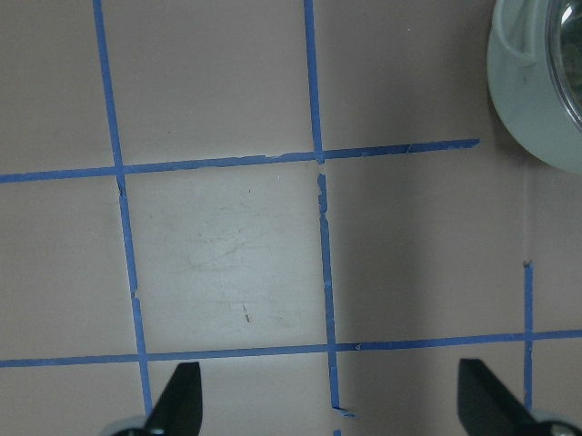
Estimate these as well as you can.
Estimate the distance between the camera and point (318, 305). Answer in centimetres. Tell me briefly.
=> About 52.0 cm.
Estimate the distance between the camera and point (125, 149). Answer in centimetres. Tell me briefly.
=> About 49.9 cm.
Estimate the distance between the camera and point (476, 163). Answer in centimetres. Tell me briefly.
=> About 48.7 cm.
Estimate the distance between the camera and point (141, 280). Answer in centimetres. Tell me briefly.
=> About 52.3 cm.
